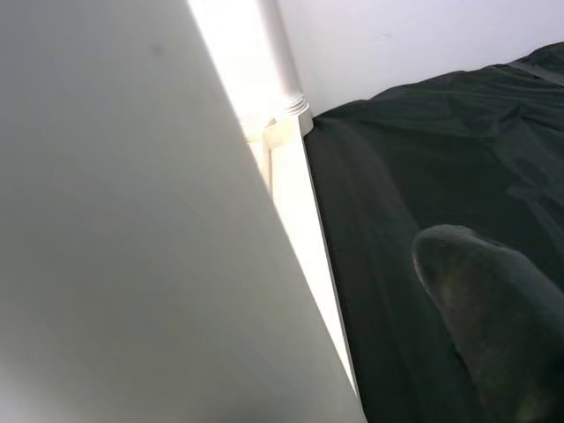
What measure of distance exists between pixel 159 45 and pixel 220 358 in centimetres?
7.6

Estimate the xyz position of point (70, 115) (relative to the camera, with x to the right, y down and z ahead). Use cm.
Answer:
(-4.1, -1.8, 6.9)

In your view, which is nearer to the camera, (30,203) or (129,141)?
(30,203)

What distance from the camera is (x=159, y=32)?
0.299 feet

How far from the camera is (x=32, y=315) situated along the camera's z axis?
46mm

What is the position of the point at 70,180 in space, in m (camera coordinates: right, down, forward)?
(-0.029, -0.004, 0.049)

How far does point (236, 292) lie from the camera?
0.064m

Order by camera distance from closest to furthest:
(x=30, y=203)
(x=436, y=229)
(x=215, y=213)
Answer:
(x=30, y=203) < (x=215, y=213) < (x=436, y=229)

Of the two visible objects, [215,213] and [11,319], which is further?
[215,213]

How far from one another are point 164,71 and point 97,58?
0.019 metres

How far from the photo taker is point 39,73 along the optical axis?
65mm

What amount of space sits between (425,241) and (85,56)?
9.3 cm

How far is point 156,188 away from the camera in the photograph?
2.29 inches

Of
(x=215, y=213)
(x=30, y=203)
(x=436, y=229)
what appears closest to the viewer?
(x=30, y=203)

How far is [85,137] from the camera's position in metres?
0.071

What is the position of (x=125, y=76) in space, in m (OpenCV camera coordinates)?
(-0.035, -0.029, 0.079)

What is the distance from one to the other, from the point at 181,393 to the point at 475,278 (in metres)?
0.063

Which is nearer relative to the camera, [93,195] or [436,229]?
[93,195]

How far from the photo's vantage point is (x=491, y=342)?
0.226 feet

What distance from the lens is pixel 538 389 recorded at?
0.202 feet

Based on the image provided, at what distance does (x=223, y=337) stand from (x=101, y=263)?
0.94 inches

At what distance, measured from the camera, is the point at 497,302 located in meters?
0.070
